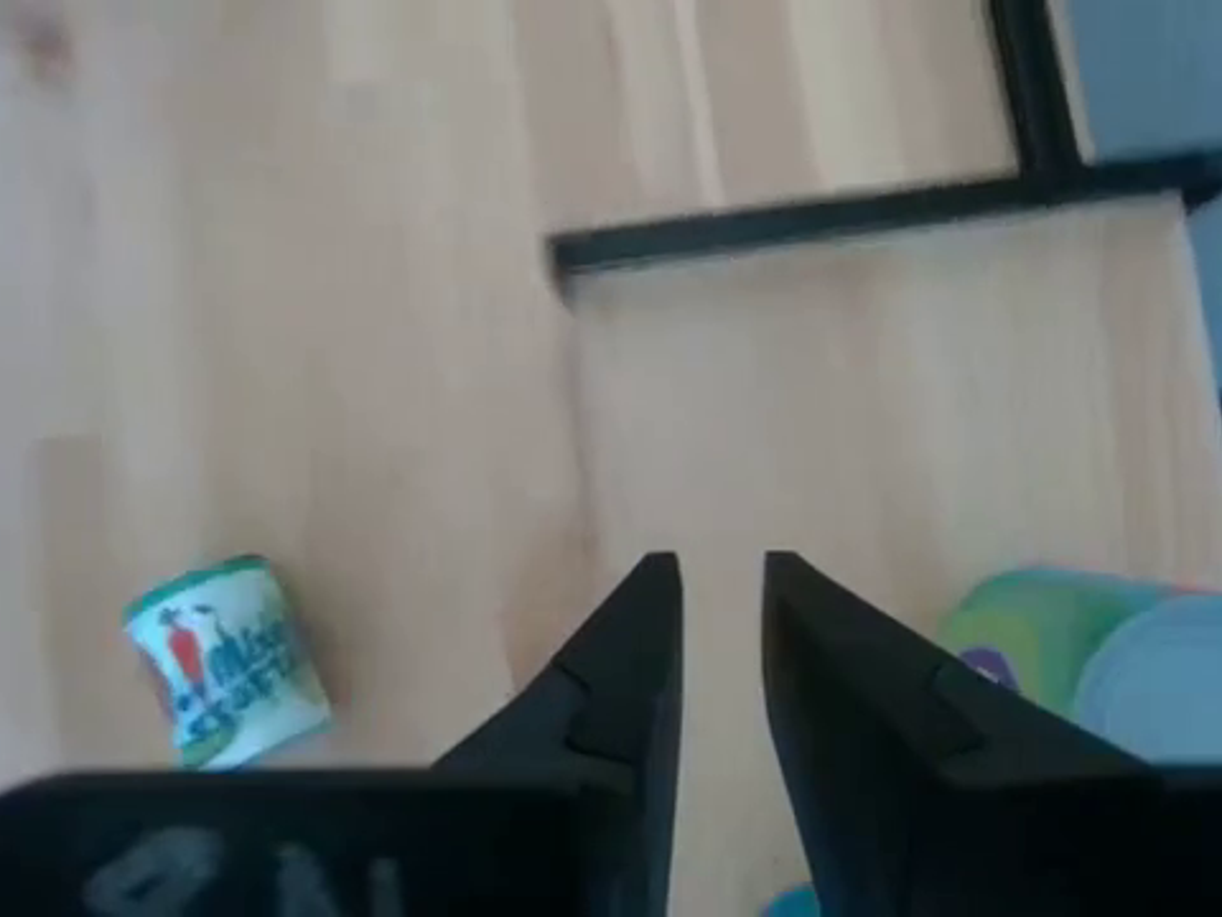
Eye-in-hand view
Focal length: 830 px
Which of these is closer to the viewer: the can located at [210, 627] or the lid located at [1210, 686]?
Should be the lid.
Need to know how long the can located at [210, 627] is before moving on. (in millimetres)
Looks like 83 mm.
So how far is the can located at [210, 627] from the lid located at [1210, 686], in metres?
0.352 m
